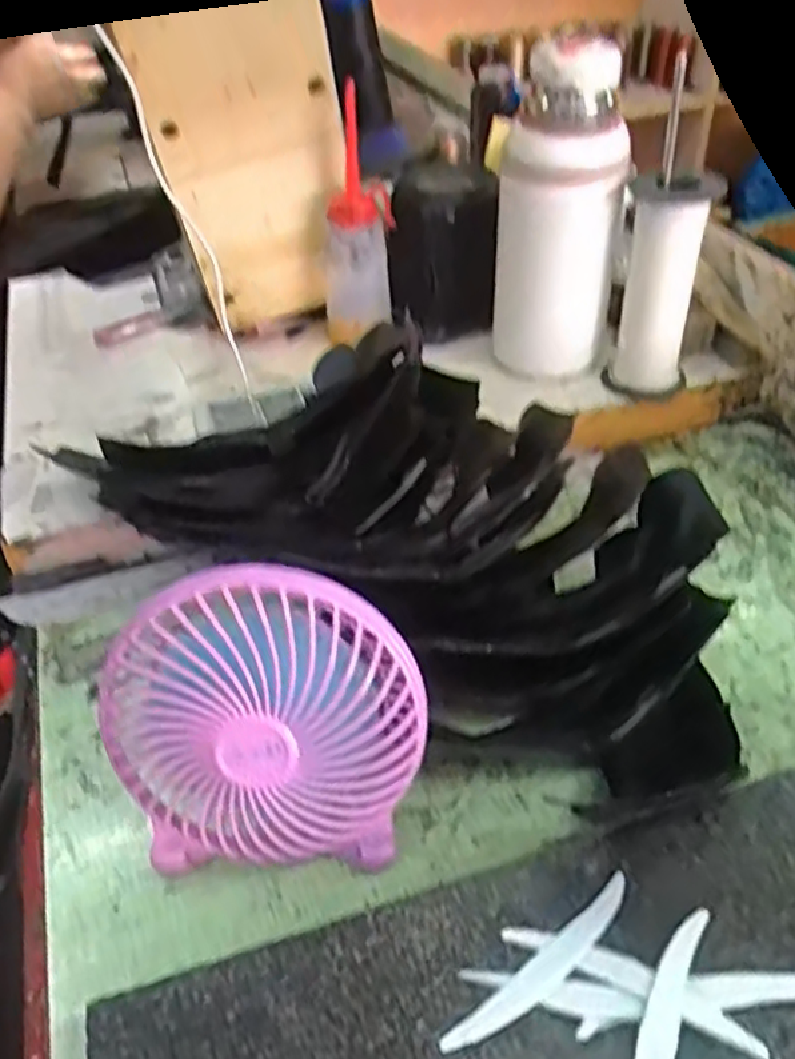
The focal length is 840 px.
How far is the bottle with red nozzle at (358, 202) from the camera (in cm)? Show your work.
Edge pixels: (351, 78), (346, 344)
True size ≈ 20.4 cm
Size in the image = √((351 - 346)² + (344 - 78)²) = 266 px
Depth = focal length × true size / size in the image = 840 × 20.4 / 266 = 64.4 cm
